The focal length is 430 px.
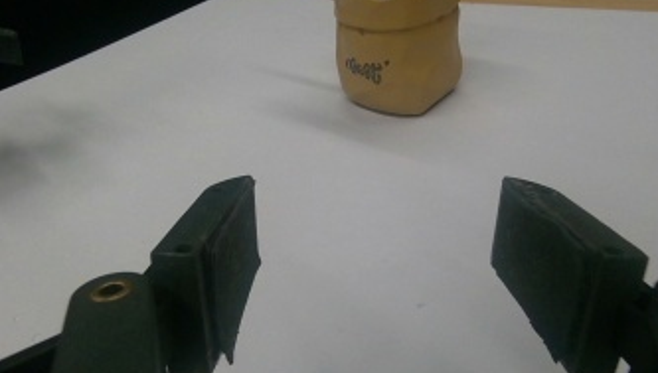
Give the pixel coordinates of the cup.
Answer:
(400,48)

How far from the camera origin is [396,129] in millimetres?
276

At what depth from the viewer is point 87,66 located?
1.664 feet

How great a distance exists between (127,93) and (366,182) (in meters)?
0.294

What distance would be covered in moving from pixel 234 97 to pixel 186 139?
0.063 meters

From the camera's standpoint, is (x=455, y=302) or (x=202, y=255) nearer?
(x=202, y=255)

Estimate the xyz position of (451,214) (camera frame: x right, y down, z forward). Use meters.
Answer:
(0.060, 0.014, 0.208)

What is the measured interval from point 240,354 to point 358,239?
0.243 ft

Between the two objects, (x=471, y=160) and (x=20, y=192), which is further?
(x=20, y=192)

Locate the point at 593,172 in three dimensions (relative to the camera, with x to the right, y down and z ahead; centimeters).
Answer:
(13.1, -0.7, 20.8)

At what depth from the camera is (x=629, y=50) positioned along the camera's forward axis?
0.961ft

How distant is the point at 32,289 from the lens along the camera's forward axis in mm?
227

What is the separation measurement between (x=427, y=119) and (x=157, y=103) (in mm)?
245

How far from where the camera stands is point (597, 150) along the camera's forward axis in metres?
0.220

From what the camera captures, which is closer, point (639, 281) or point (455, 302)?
point (639, 281)

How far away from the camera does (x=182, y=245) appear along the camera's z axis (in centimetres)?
7.2

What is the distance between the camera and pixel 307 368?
16.2 cm

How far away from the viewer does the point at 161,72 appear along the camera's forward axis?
447 millimetres
